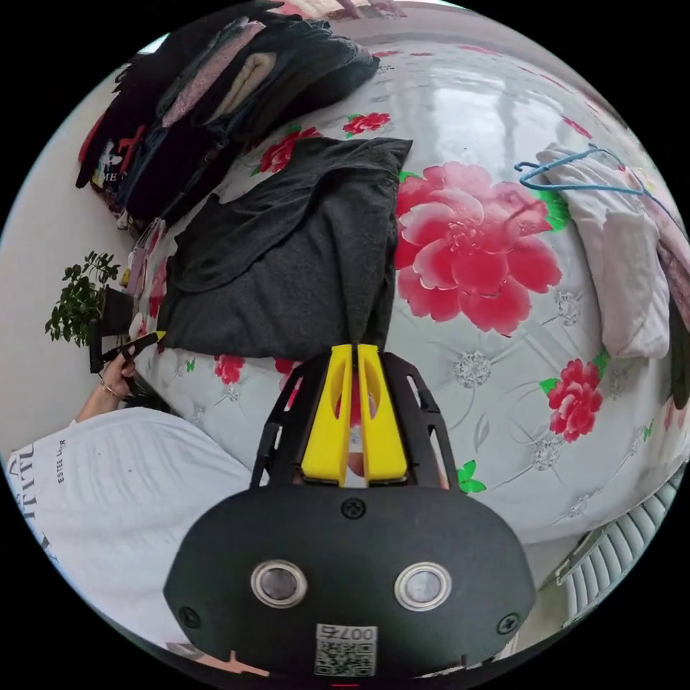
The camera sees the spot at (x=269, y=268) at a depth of 23.2 cm.
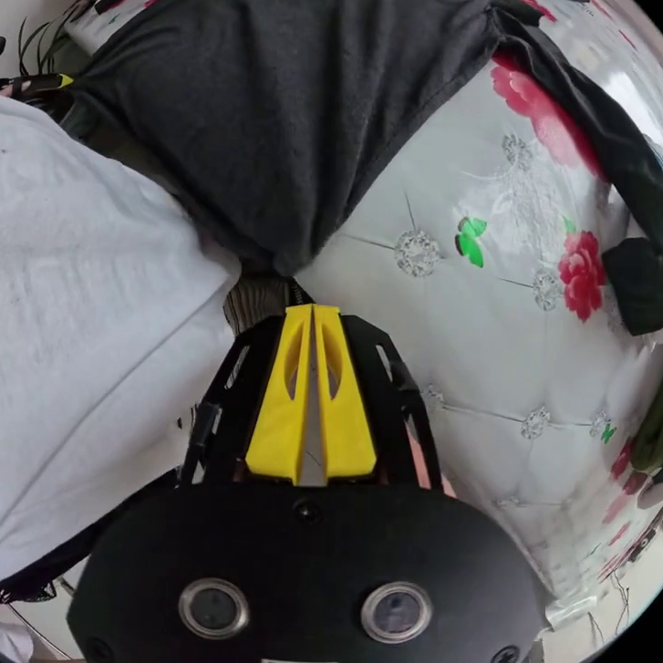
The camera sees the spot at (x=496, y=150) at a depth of 15.6 cm.
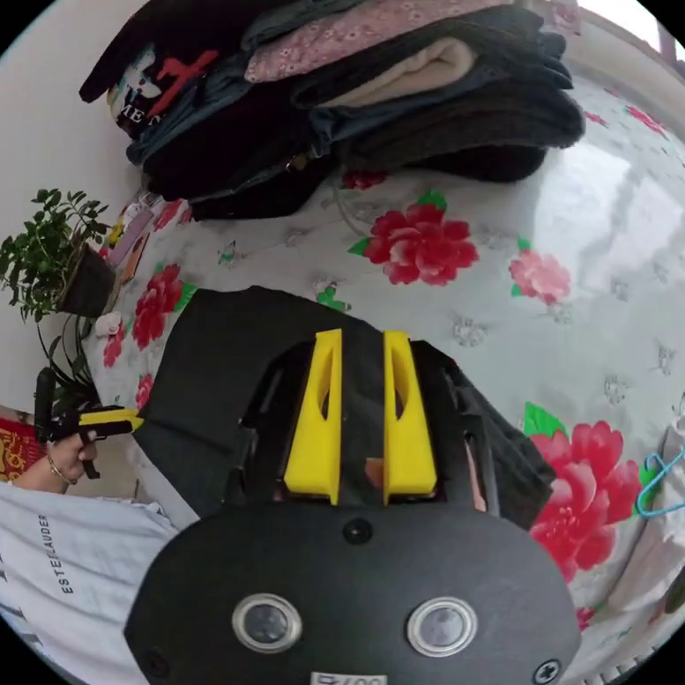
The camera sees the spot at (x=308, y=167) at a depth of 35.2 cm.
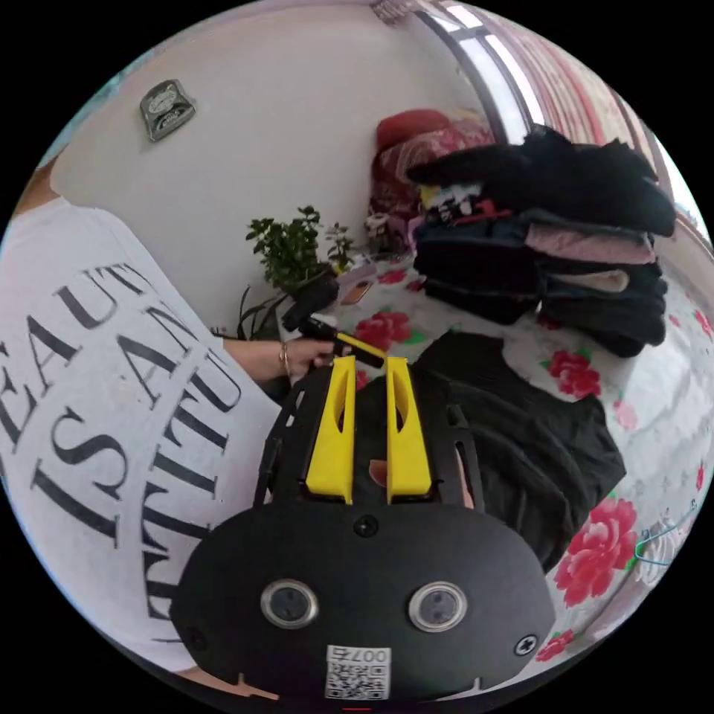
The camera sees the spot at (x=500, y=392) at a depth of 35.4 cm.
